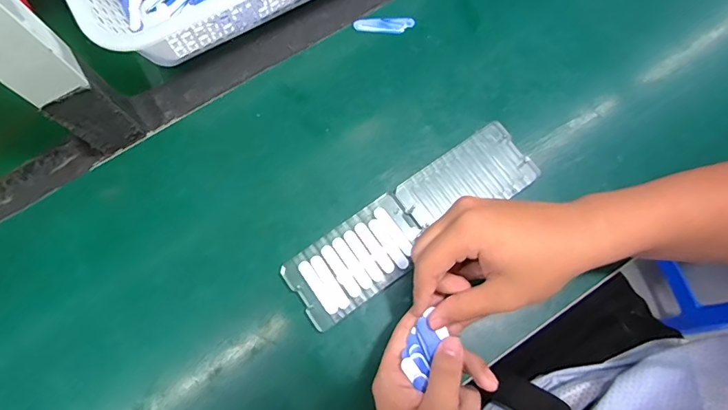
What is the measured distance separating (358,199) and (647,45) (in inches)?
13.73

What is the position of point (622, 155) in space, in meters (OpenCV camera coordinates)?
(0.249, -0.047, 0.421)

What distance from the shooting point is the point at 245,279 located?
1.272 feet

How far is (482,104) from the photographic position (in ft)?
1.416

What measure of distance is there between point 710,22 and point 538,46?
197 millimetres

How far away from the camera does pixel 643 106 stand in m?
0.437

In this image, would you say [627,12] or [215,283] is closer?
[215,283]

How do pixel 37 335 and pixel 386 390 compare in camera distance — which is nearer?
pixel 386 390

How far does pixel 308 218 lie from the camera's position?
402 mm

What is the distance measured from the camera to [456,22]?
1.494 ft

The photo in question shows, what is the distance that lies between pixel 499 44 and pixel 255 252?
12.58 inches

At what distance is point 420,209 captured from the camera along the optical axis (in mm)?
397

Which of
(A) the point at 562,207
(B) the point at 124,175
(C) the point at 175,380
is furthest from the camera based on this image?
(B) the point at 124,175

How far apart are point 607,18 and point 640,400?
14.83 inches

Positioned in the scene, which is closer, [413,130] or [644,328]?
[413,130]

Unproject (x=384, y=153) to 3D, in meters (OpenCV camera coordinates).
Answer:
(0.020, -0.050, 0.420)

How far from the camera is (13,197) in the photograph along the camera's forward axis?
0.410 m

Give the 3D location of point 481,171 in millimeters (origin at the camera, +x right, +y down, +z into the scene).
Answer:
(111, -32, 413)

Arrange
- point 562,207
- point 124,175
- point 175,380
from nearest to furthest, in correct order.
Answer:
point 562,207 < point 175,380 < point 124,175

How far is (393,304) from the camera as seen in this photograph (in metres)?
0.378

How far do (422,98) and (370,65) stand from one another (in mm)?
63

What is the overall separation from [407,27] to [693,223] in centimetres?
31.0

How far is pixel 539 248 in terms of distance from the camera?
0.287 metres
